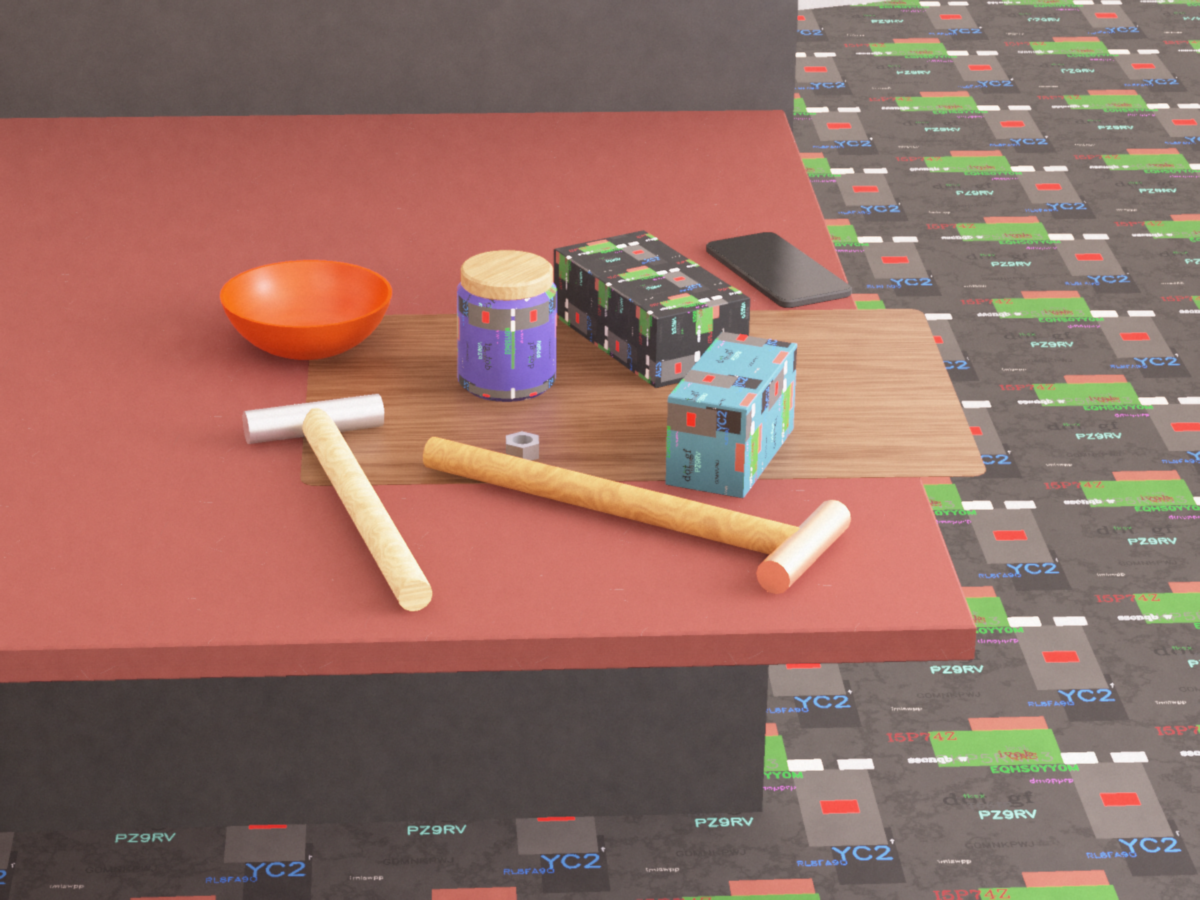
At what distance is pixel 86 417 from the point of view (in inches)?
92.93

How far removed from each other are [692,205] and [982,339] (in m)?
1.965

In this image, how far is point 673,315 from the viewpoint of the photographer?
240.2 centimetres

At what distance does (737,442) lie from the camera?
87.57 inches

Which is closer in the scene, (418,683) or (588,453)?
(588,453)

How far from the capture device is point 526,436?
7.575ft

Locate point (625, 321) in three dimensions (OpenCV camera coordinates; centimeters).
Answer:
(2.1, -10.8, 244.3)

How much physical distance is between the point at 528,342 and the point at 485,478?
0.167 meters

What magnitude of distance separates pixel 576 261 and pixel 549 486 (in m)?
0.339

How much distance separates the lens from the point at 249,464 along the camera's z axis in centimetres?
228.7

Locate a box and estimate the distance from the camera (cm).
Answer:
(645, 304), 242.0 cm

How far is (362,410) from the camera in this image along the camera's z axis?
7.644 feet

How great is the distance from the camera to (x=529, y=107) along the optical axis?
303.4 centimetres

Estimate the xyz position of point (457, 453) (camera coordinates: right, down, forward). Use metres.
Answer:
(-0.111, 0.003, 2.257)

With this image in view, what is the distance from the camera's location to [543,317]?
7.779ft

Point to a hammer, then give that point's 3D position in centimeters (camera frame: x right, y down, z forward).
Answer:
[348,479], at (-19.2, 2.2, 221.1)

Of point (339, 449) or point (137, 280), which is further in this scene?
point (137, 280)

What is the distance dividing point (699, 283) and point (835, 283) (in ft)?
0.648
